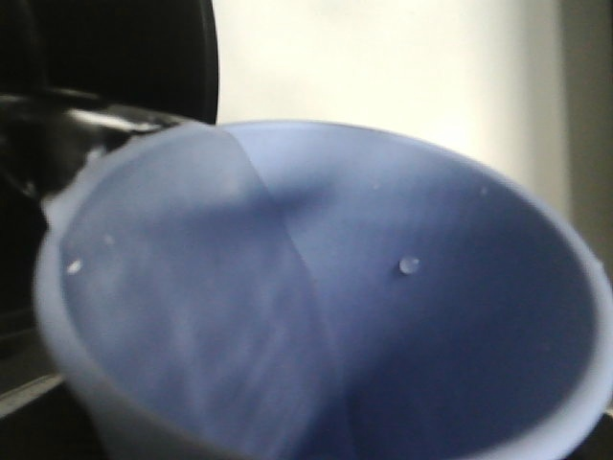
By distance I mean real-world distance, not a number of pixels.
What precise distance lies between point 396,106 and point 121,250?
0.941 ft

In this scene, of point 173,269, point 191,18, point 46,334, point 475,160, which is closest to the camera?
point 46,334

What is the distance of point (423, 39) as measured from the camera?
1.079 feet

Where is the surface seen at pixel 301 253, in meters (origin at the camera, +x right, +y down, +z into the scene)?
(-0.002, 0.008, 0.115)

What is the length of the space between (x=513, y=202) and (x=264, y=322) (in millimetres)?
62

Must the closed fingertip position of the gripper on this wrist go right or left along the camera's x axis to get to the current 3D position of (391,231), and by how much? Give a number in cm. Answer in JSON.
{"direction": "right", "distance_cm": 1.7}

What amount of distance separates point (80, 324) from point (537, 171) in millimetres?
312

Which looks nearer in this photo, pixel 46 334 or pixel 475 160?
pixel 46 334

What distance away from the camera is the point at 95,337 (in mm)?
79

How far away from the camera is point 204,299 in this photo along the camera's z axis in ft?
0.342

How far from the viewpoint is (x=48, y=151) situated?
118mm

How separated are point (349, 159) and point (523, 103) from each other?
0.851ft

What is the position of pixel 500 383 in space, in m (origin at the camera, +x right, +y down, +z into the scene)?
(0.031, 0.027, 0.077)

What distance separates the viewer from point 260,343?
11.2 cm

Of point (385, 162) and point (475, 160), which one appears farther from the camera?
point (475, 160)

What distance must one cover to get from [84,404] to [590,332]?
6.8 cm

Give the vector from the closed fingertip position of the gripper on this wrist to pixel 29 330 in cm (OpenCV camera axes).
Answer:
(-7.8, -0.2, 1.3)

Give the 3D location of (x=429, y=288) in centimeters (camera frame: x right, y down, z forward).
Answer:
(2.6, 1.5, 10.0)

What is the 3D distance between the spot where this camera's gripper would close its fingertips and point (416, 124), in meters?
0.256

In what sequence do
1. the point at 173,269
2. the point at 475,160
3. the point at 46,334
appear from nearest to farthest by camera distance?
the point at 46,334
the point at 173,269
the point at 475,160

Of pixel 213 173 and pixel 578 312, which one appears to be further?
pixel 213 173

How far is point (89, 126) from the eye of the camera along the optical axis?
12.1 cm

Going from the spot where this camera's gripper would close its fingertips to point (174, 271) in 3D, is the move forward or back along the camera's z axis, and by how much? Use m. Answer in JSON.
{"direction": "back", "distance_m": 0.019}

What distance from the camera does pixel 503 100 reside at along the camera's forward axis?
318 millimetres

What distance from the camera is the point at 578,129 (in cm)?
30.6

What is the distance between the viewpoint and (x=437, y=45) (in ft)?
1.070
